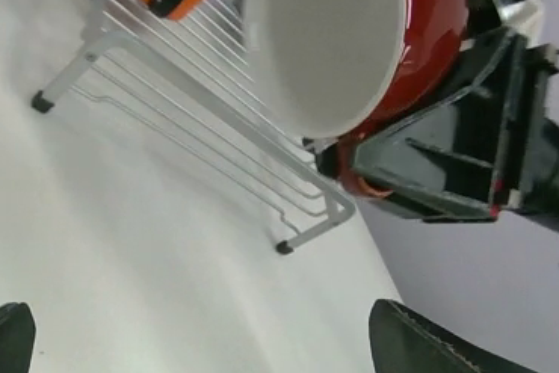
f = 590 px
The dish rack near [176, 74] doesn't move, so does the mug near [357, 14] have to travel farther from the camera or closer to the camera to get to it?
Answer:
farther
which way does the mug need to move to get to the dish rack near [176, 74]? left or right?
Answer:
left
